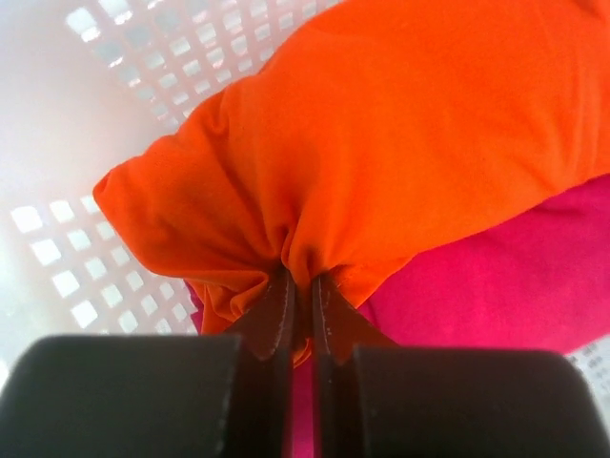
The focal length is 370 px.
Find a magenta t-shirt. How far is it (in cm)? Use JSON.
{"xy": [496, 277], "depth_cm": 18.3}
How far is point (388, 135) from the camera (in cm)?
12.9
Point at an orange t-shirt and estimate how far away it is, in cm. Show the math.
Location: (401, 134)
Edge pixels: (310, 20), (429, 248)
Span in pixels = √((429 - 310)² + (248 - 20)²) = 257 px
Real span ≈ 10.0 cm
Depth = focal length × real span / span in pixels = 370 × 10.0 / 257 = 14.4 cm
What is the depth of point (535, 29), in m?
0.145
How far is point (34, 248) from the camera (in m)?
0.194
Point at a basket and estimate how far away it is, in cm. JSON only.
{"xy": [57, 250], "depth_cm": 19.6}
